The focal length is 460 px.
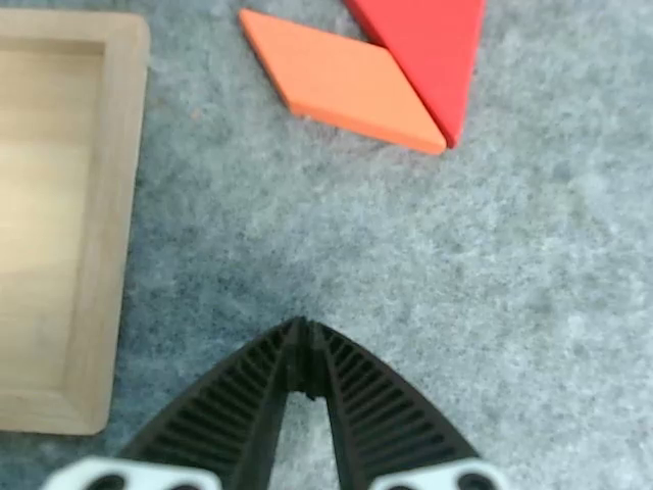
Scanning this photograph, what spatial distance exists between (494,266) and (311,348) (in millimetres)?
62

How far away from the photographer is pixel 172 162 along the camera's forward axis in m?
0.14

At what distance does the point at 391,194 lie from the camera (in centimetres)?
14.2

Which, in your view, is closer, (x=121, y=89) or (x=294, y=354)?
(x=294, y=354)

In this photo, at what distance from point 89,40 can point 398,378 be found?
131mm

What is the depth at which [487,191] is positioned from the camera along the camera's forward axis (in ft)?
0.47

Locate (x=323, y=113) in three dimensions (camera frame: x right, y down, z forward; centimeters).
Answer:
(-0.4, -3.9, 13.8)

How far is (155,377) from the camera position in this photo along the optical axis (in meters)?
0.13

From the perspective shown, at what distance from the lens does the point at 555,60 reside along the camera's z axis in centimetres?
14.9

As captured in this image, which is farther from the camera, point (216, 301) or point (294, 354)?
point (216, 301)

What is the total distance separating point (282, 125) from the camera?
14.4 centimetres

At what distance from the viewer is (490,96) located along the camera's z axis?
0.482ft

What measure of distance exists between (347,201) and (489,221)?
0.04 metres

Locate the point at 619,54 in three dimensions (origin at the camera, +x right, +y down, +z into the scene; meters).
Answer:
(0.091, -0.062, 0.150)

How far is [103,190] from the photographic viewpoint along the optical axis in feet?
0.43

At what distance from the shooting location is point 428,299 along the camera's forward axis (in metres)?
0.14

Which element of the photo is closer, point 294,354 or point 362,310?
point 294,354

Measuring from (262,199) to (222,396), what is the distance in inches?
2.56

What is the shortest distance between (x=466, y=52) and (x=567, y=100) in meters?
0.04

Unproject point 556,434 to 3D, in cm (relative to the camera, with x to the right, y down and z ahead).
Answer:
(6.3, 5.4, 13.3)

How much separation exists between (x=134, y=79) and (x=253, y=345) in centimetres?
8.8
